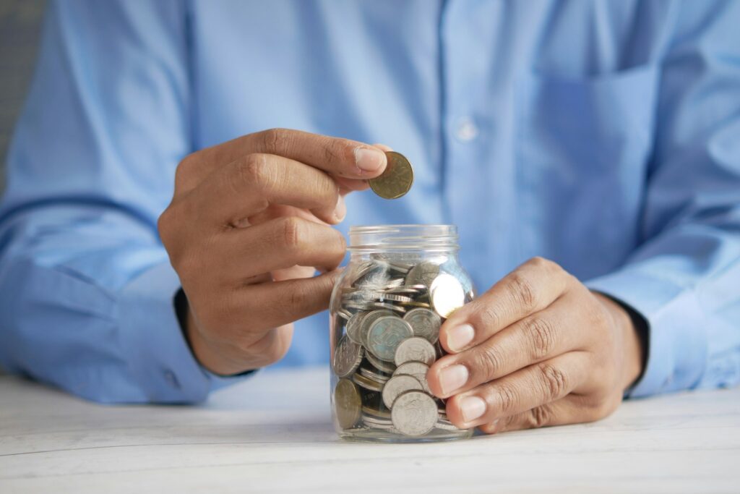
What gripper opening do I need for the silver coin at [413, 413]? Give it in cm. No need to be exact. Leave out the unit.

2

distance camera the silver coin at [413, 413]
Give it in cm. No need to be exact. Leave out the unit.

53

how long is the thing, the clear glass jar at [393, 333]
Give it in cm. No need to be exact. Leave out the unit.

11

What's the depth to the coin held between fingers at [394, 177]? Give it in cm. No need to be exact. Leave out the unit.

57

